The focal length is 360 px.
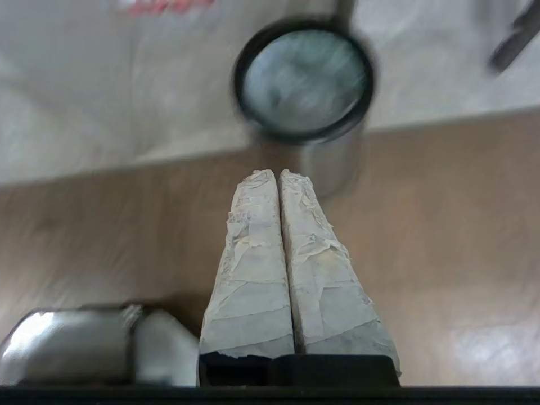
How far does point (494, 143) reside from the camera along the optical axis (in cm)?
80.6

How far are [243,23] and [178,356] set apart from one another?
809mm

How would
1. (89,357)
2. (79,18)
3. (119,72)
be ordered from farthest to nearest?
1. (119,72)
2. (79,18)
3. (89,357)

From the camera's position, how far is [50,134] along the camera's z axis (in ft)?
3.03

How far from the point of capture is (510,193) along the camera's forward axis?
783mm

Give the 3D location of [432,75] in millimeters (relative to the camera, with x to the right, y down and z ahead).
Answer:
(370, -293, 852)

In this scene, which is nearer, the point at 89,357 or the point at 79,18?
the point at 89,357

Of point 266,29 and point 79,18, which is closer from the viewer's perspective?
point 266,29

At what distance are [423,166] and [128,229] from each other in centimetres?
68.8

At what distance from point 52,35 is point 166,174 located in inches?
14.44

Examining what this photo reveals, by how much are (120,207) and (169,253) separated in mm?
173

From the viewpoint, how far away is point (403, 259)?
30.43 inches

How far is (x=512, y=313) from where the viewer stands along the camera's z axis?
2.406ft

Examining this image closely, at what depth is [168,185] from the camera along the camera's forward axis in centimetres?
85.8

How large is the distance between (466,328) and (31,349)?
2.576ft

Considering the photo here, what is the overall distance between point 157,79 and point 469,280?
2.838ft

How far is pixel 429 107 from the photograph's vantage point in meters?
0.84

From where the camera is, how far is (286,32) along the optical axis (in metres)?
0.55

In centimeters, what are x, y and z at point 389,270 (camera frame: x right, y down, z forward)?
(24.7, 14.1, 77.1)

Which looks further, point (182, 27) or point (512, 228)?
point (182, 27)

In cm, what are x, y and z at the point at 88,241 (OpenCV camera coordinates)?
(-44.0, 9.3, 84.3)

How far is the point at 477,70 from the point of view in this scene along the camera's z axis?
84.4 cm

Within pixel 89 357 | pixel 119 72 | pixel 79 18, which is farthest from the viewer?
pixel 119 72
